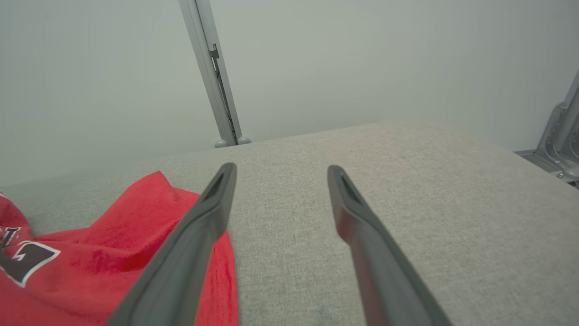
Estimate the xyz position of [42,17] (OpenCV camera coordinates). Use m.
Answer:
(-0.568, -0.334, 0.473)

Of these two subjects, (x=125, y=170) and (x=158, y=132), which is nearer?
(x=125, y=170)

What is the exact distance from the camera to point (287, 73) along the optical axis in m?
0.59

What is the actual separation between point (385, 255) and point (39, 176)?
3.404 ft

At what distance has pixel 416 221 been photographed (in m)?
0.20

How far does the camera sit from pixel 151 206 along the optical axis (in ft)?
0.76

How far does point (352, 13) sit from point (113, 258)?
2.017 feet

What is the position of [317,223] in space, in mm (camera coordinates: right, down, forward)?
(26, 55, 214)

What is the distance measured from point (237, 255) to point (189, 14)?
0.55 m

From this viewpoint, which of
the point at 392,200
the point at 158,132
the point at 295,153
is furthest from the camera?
the point at 158,132

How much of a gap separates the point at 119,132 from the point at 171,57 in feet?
0.90

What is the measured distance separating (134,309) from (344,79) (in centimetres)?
63.5

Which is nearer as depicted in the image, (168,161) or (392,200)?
(392,200)

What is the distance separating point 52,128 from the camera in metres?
0.61

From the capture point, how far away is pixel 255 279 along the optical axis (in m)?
0.17

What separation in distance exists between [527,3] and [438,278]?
2.508 ft

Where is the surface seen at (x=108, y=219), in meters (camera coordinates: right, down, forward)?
(-0.176, 0.055, 0.217)

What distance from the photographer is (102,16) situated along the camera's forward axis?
487mm

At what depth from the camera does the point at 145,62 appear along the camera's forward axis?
0.55 m

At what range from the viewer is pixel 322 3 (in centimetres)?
50.9

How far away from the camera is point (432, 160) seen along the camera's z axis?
0.910ft

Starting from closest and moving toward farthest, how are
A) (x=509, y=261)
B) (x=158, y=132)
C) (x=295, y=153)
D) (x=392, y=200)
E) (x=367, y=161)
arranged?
(x=509, y=261), (x=392, y=200), (x=367, y=161), (x=295, y=153), (x=158, y=132)

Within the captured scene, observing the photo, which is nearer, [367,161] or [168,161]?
[367,161]
